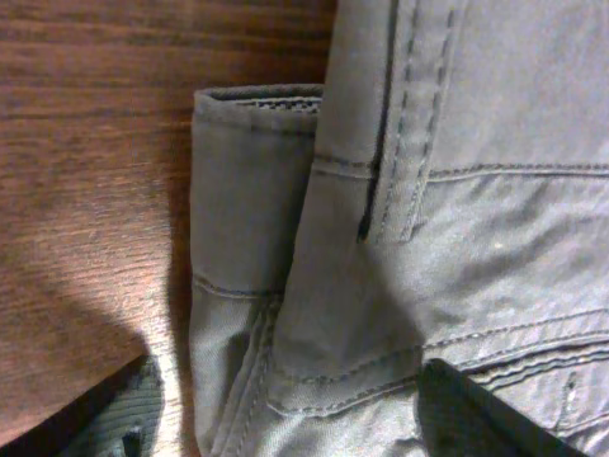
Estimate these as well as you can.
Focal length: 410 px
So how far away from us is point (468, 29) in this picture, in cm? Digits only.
6.7
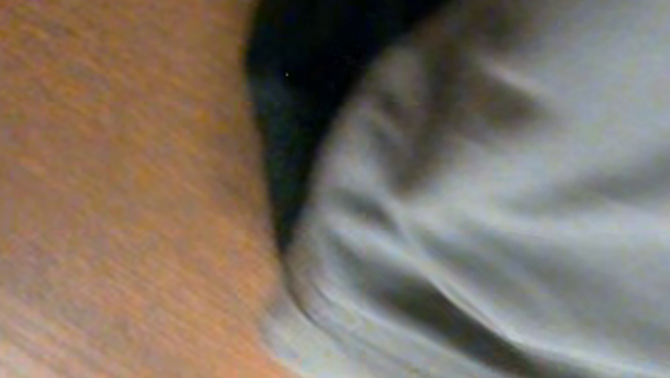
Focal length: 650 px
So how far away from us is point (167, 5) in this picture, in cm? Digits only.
19.2
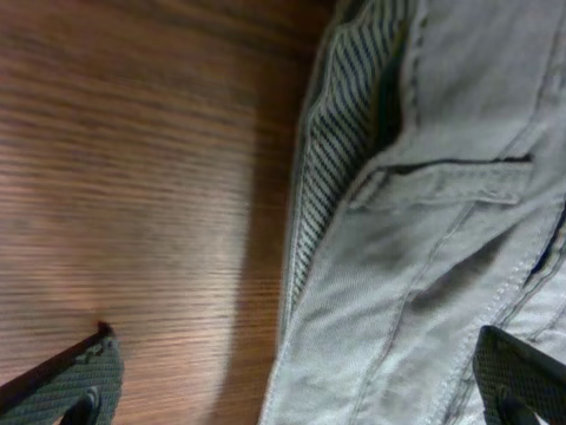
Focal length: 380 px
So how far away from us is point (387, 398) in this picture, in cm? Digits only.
15.9
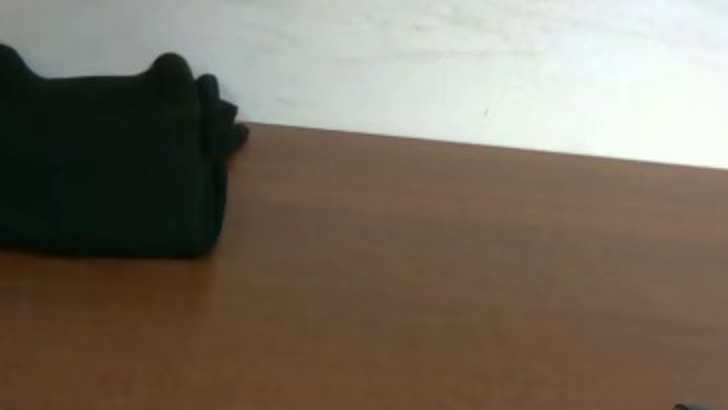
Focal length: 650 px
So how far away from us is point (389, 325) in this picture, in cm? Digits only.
39.0
